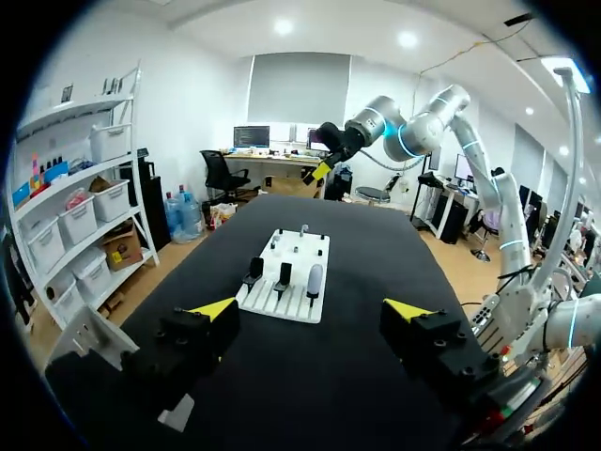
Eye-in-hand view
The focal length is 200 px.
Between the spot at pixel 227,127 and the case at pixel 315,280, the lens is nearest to the case at pixel 315,280.
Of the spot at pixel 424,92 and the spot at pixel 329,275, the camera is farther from the spot at pixel 424,92.
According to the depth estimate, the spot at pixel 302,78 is 2.39m from the camera.
